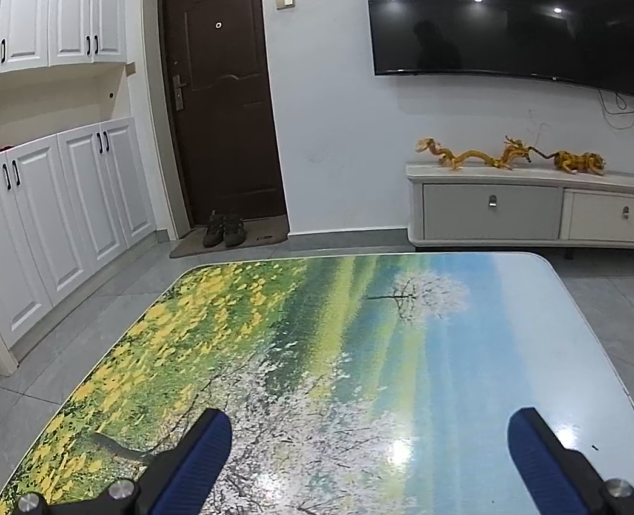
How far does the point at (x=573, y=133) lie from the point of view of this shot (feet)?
Around 4.5 feet.
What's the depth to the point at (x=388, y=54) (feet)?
Around 4.5 feet.
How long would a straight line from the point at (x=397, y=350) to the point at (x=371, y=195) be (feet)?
Around 4.8 feet.
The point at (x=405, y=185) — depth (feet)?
Around 5.5 feet.
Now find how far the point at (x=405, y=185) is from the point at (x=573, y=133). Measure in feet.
Around 2.8 feet.
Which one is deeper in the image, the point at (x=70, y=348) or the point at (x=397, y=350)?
The point at (x=70, y=348).
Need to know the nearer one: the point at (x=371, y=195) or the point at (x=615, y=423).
The point at (x=615, y=423).
